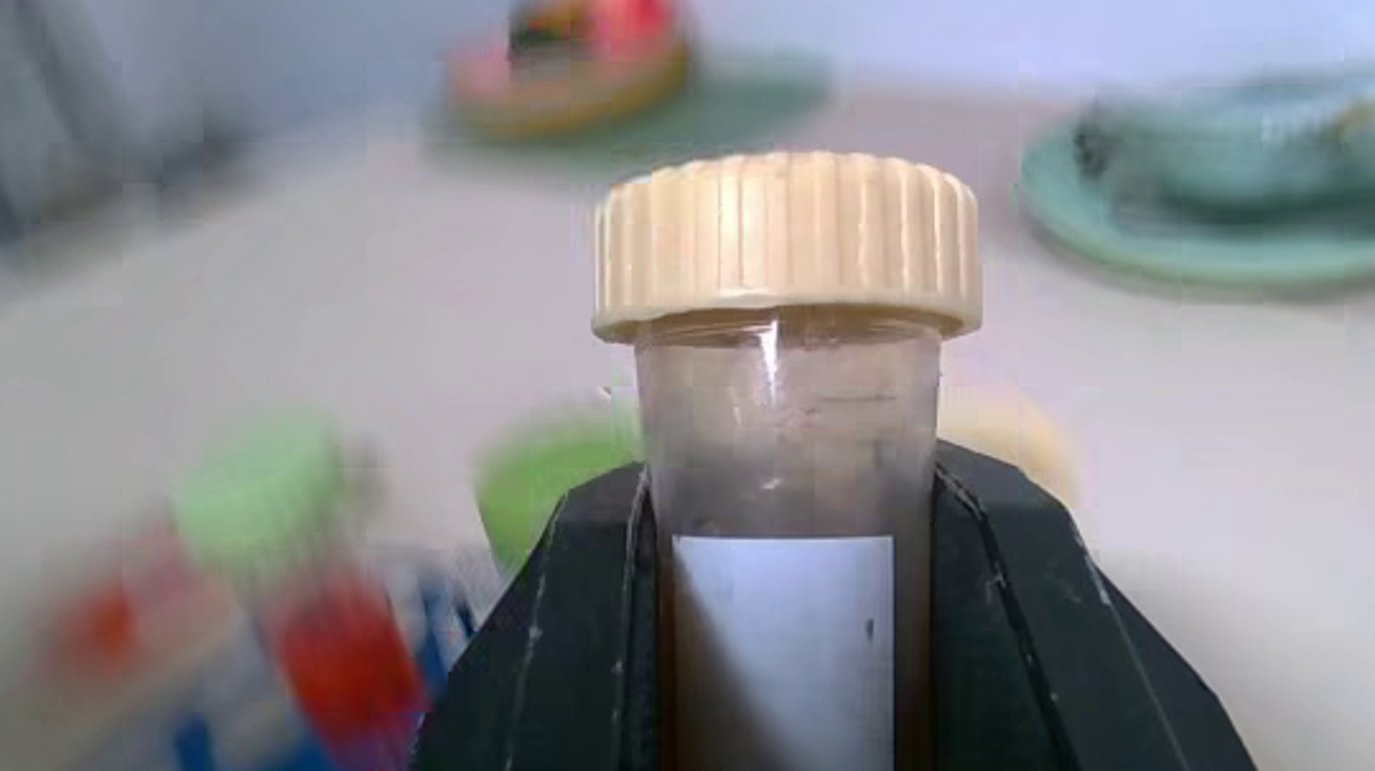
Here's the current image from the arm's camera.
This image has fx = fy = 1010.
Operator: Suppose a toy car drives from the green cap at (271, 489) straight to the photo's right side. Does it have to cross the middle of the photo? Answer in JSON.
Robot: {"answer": "yes"}
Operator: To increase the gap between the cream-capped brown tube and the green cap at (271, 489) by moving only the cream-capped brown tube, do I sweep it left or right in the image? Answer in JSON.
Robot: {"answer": "right"}
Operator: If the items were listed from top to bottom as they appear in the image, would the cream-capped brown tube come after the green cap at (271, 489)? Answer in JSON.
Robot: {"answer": "no"}
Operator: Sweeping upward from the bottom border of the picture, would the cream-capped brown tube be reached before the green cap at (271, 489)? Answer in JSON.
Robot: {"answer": "no"}
